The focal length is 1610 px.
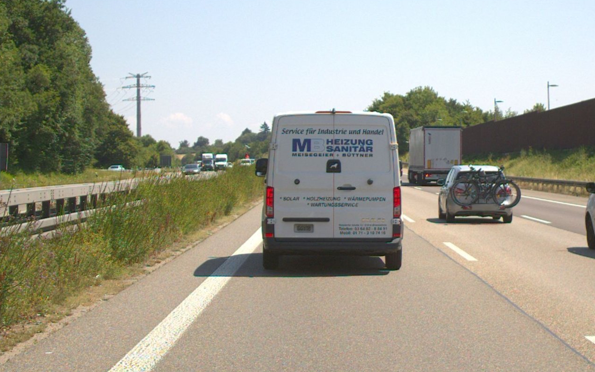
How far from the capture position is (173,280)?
20952mm

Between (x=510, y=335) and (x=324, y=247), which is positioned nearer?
(x=510, y=335)

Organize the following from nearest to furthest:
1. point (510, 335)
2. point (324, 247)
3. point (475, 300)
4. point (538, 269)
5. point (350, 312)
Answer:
point (510, 335)
point (350, 312)
point (475, 300)
point (324, 247)
point (538, 269)

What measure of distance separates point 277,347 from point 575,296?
20.9ft

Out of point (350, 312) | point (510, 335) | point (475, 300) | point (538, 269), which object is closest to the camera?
point (510, 335)

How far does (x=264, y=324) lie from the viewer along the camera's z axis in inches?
610

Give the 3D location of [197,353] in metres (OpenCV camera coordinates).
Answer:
(-0.82, 1.35, 13.13)

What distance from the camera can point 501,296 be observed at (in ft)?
62.0

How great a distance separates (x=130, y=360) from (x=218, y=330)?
2.18 m

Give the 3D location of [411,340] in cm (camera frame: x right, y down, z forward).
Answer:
(100, 134, 1403)

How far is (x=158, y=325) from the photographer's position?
15.4 metres

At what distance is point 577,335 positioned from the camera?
1462 cm

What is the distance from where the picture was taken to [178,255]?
88.4 feet

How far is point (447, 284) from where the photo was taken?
20769mm

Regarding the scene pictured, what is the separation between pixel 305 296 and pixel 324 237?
8.44 ft

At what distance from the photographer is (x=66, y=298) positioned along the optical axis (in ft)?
57.9

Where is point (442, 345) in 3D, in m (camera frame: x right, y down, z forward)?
(1.25, 1.36, 13.82)

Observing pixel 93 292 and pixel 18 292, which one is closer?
pixel 18 292

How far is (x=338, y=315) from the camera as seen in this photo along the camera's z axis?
16524mm

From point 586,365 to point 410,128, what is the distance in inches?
357

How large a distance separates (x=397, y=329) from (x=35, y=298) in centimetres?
360

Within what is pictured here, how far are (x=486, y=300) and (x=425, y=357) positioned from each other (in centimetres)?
549

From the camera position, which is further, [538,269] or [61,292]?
[538,269]
